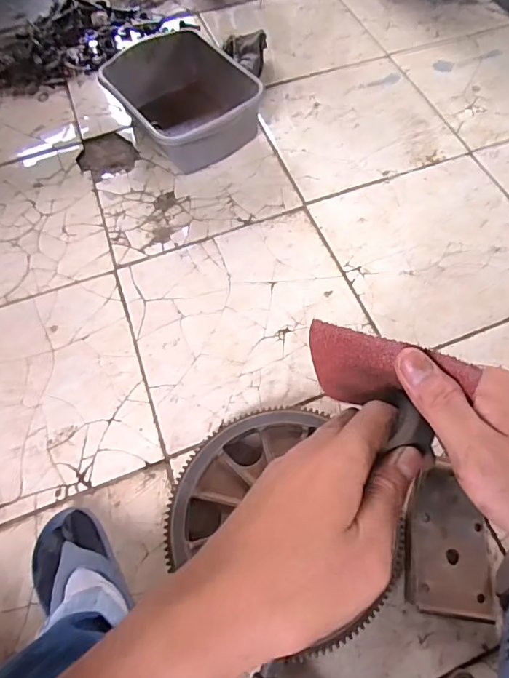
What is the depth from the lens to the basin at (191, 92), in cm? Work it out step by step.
Edges: (139, 41), (236, 151)
True size across the view ~ 33.2 cm
Size in the image = sqrt((236 - 139)**2 + (151 - 41)**2) = 147 px
Focal length ~ 460 px
Depth = focal length * true size / size in the image = 460 * 33.2 / 147 = 103.9 cm
